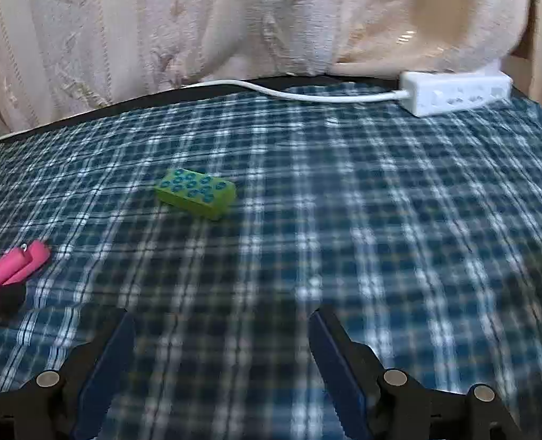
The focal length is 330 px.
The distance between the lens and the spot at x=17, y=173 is 34.0 cm.
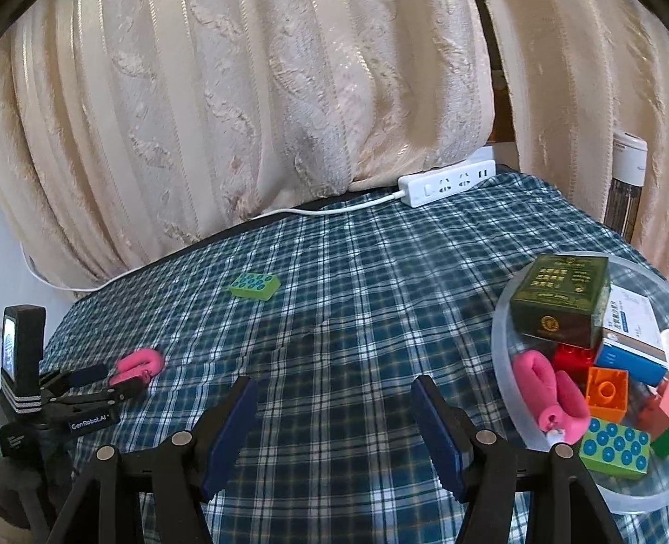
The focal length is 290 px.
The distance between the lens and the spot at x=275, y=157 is 43.2 cm.
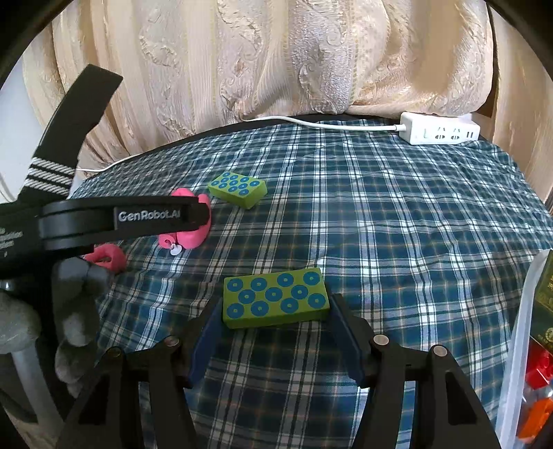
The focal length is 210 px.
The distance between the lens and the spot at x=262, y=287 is 11.9 cm.
